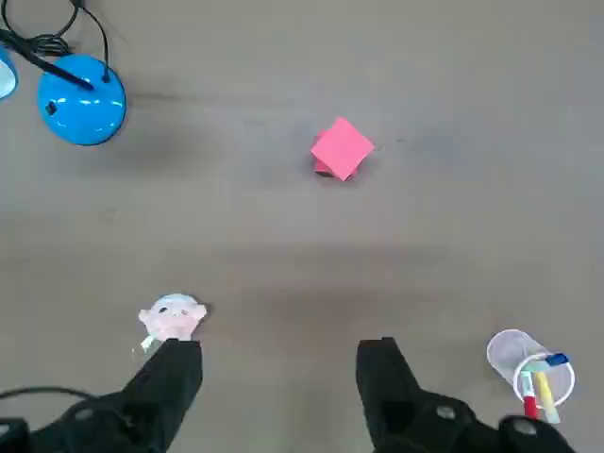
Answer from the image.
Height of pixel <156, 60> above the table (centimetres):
0.0
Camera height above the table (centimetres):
60.9
